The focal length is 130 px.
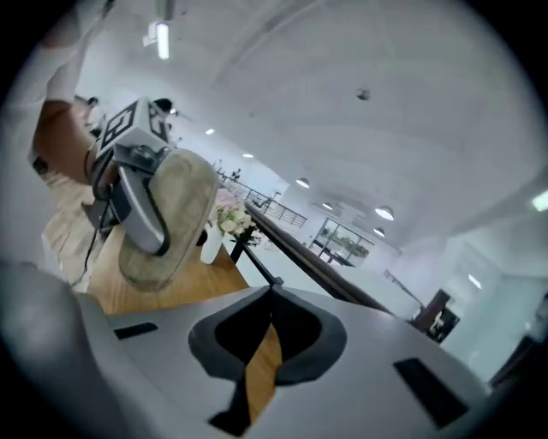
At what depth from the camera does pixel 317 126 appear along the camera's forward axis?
2.837 m

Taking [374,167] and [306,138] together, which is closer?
[374,167]

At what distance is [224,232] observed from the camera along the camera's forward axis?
0.513 metres

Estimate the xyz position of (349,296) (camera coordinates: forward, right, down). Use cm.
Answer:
(33.0, 23.4, 22.4)

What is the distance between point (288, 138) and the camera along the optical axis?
12.939 ft

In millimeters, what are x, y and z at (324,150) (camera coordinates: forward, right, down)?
(3566, 1615, -2230)

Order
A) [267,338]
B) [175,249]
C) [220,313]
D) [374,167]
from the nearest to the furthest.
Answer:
[220,313]
[175,249]
[267,338]
[374,167]

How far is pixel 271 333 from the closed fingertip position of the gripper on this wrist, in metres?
0.408

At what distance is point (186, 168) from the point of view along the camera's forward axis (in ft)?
0.341

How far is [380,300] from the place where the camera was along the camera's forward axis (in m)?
1.091

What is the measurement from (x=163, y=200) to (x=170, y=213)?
1.6 centimetres

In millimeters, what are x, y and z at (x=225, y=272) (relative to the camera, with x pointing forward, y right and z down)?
(550, -214, 226)

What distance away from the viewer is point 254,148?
4.173 m

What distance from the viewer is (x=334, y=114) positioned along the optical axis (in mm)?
2219

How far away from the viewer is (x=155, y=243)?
8.0 cm

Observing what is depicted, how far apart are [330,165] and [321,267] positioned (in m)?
4.587

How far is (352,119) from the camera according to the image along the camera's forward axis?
81.79 inches

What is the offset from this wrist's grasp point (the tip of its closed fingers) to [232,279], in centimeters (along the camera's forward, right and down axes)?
(42.5, -17.0, 19.6)

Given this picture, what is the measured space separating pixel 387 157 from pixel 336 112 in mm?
1565

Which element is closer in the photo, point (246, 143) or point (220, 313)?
point (220, 313)

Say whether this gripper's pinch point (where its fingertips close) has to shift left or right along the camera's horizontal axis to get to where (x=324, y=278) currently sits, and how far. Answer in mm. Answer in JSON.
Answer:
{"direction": "right", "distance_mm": 181}

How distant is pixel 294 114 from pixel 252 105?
51.31 inches

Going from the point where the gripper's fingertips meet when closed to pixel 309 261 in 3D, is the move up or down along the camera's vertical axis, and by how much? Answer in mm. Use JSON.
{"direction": "down", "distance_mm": 87}

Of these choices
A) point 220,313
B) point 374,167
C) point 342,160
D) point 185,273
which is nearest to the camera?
point 220,313

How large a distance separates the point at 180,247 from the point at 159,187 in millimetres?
61

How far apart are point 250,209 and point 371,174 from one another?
4.059 m

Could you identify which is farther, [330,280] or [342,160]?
[342,160]
